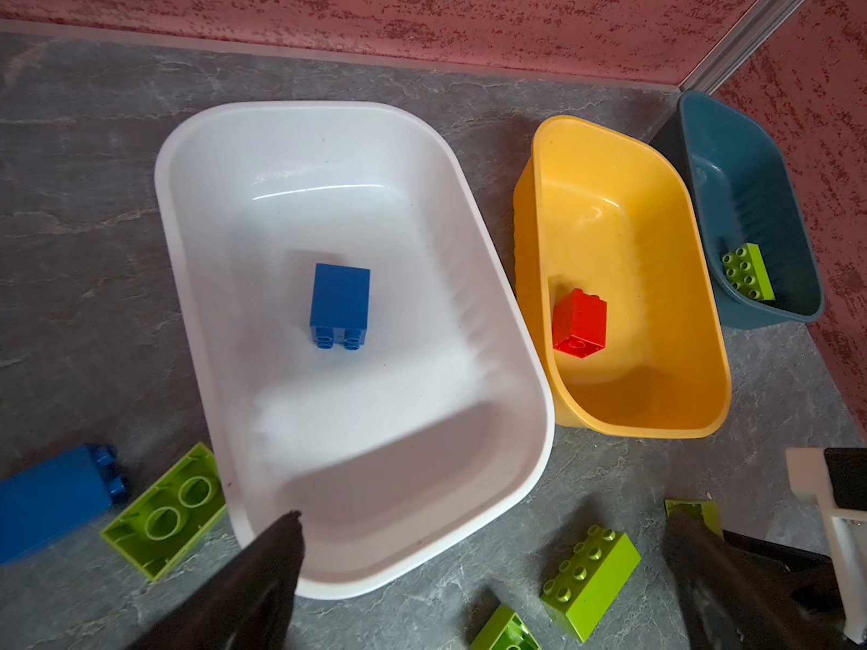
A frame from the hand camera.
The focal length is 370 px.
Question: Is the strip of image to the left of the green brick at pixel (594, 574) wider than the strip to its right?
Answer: yes

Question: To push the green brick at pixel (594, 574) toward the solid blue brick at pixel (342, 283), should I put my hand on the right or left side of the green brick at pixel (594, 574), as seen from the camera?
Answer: right

